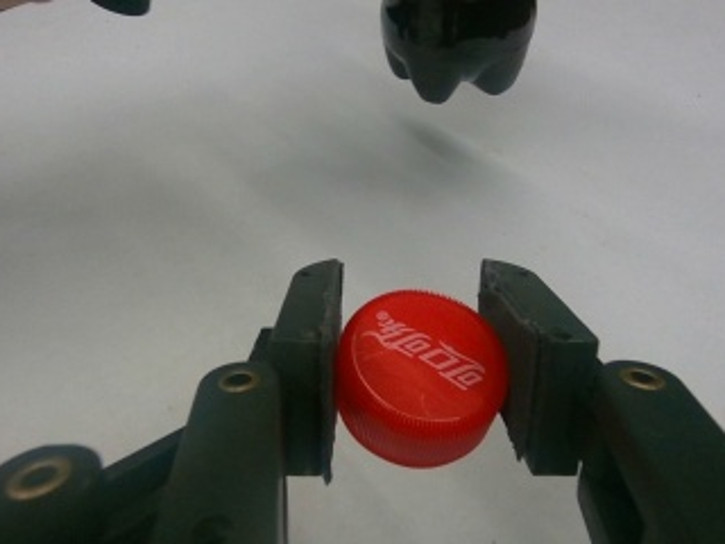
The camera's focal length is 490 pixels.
- How much further away from here is the spot at column 225, row 157 than the spot at column 96, row 445? In cm, please. Answer in JSON.
- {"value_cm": 9.2}
- Let me know whether the spot at column 474, row 483 is farther from the camera than 9 cm. Answer in JSON.
- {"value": true}
- Where along the depth axis is the spot at column 610, row 57, counting from the camera? In cm, please. Answer in JSON.
- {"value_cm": 29.0}
- Quick one: the spot at column 279, row 193 nearer the lens than the spot at column 549, row 277? Answer in JSON.
- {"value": false}
- how far away is the spot at column 137, row 157 from the camera in this shot
In cm, please. Answer in JSON.
- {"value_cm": 27.9}
- how far is it the spot at column 279, row 193 to the spot at column 137, row 157
In cm, please. Answer in JSON.
- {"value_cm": 9.5}
- How far from the spot at column 96, row 445 is the spot at column 474, row 483? In cm, please. Answer in JSON.
- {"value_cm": 13.5}
- Please compute the straight-line distance between the spot at column 610, row 57 and the spot at column 549, row 277. In cm, please. Answer in JSON.
- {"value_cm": 17.2}
